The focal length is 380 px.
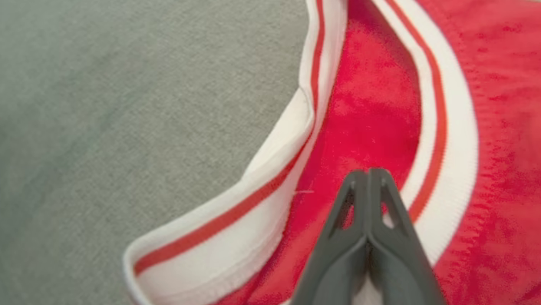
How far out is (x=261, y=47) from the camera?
0.745ft

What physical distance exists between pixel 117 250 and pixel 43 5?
0.251 m

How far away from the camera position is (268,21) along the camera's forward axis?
0.241m

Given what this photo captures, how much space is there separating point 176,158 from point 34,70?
14.6 cm

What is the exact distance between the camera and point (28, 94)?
0.259 metres

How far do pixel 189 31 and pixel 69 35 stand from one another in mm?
91

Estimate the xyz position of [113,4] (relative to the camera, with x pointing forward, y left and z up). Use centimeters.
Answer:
(30.5, 11.4, 10.9)

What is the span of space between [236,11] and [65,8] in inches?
5.78

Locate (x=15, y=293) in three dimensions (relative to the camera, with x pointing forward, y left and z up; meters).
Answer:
(0.185, 0.108, -0.061)

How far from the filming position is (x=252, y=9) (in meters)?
0.255

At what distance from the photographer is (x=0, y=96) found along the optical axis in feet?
0.872

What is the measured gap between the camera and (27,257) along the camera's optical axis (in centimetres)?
19.3

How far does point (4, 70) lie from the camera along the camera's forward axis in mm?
283

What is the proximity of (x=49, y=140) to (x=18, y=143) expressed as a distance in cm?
2.0

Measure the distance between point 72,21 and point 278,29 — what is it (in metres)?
0.161

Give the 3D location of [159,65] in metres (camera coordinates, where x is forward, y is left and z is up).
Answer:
(0.241, 0.064, 0.051)

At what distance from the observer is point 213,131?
194mm

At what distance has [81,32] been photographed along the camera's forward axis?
0.947 feet
